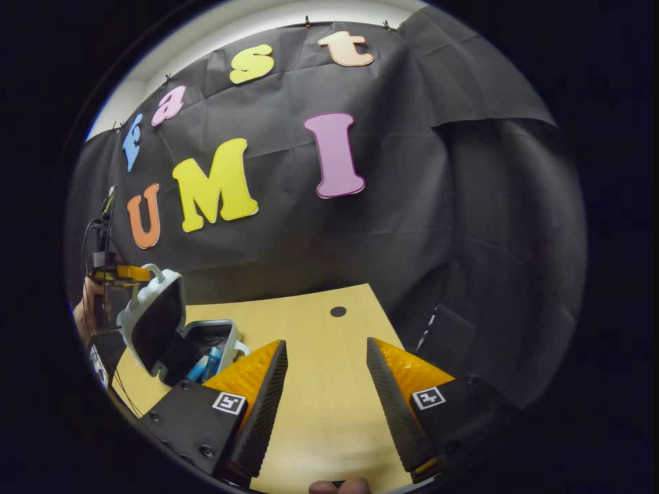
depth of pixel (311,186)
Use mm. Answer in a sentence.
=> Looking through the camera, pixel (311,186) is about 704 mm away.
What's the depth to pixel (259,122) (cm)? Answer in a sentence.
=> From the viewpoint of this photo, pixel (259,122) is 61.5 cm away.
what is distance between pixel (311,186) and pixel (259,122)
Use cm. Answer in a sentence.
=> Measured point to point, pixel (311,186) and pixel (259,122) are 31.4 cm apart.
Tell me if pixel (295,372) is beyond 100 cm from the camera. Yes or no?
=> No
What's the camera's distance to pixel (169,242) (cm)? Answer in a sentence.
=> Seen from the camera, pixel (169,242) lies at a depth of 69.0 cm.
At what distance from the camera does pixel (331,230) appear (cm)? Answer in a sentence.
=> Pixel (331,230) is at a depth of 76.0 cm.
